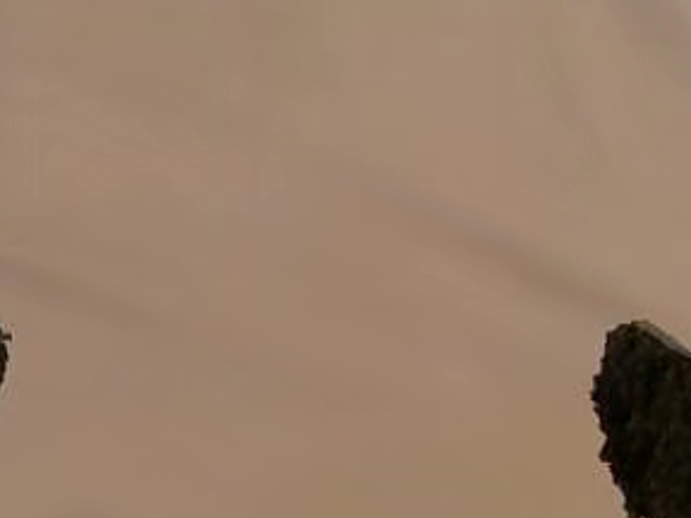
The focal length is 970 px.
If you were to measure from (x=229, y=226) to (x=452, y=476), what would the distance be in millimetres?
106

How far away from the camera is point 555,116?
0.380 metres

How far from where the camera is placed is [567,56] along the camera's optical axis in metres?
0.395

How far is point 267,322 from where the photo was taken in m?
0.310

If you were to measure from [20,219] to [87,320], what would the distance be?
0.043 metres

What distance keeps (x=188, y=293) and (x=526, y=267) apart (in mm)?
115

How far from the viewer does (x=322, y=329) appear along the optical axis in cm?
31.2

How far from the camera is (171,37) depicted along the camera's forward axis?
36.3 centimetres

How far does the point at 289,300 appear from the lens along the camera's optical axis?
31.3 centimetres

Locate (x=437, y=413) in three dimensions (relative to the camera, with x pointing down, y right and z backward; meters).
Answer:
(0.048, 0.028, -0.308)

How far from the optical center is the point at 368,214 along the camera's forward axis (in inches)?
13.17

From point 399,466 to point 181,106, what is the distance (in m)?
0.147

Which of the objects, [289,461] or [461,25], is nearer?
[289,461]

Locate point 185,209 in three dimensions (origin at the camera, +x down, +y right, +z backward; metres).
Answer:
(-0.016, -0.054, -0.324)

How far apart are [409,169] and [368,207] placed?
1.02 inches

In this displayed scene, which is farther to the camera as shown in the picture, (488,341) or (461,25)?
(461,25)

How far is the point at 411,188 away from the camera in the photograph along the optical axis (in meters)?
0.347

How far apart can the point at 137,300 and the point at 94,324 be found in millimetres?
16

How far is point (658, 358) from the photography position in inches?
4.09

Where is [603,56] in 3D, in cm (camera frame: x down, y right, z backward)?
(-7.8, 9.8, -39.8)
